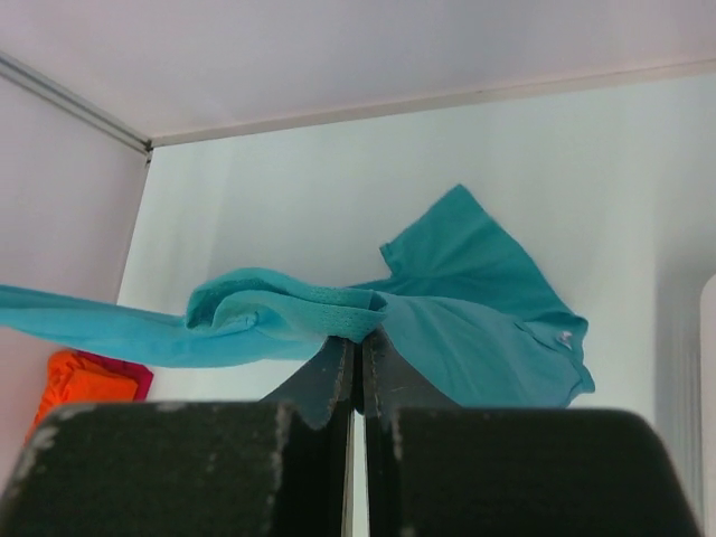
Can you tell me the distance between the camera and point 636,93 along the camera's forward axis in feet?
1.765

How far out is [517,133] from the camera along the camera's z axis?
589mm

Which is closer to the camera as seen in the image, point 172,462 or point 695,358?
point 172,462

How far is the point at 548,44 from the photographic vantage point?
525 mm

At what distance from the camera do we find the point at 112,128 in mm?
877

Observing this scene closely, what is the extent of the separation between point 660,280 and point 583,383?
14.3cm

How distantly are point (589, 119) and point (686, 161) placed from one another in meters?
0.122

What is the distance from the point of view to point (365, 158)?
26.92 inches

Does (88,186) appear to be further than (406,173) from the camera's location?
Yes

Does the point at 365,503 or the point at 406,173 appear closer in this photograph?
the point at 365,503

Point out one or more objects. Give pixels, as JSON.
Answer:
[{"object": "teal t-shirt", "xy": [481, 324]}]

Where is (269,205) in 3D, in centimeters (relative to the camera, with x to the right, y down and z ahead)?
(-15.9, -11.3, 74.2)

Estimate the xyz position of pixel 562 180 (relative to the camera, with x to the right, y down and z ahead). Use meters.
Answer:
(0.252, -0.115, 0.550)

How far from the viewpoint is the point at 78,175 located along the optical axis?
2.755 ft

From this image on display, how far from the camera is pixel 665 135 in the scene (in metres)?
0.513

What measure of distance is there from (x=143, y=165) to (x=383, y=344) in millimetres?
1002

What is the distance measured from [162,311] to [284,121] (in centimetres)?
40.5

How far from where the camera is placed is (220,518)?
2.9cm
